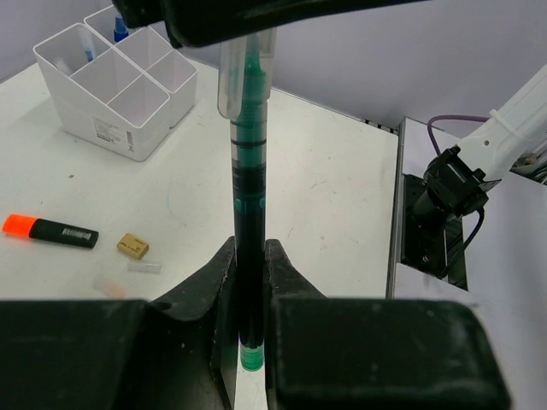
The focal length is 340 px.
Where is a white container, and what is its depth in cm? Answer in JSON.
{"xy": [108, 104], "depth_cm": 45.7}
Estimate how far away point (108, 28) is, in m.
0.523
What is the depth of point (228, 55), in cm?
7.8
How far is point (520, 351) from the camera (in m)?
0.469
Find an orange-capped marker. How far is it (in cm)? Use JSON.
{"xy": [20, 225], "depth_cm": 40.5}
